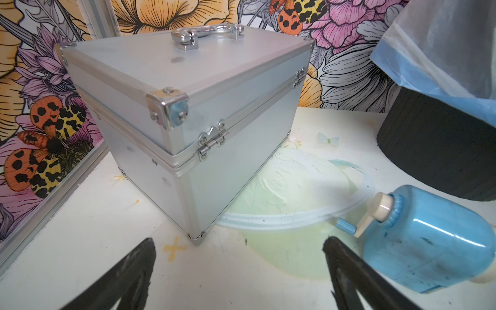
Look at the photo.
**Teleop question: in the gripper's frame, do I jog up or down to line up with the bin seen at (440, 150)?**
down

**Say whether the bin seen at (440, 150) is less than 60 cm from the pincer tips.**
yes

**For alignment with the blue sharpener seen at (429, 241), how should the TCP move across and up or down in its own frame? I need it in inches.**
5.9 in to the right, then 1.4 in down

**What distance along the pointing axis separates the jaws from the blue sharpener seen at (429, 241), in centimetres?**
3.1 cm

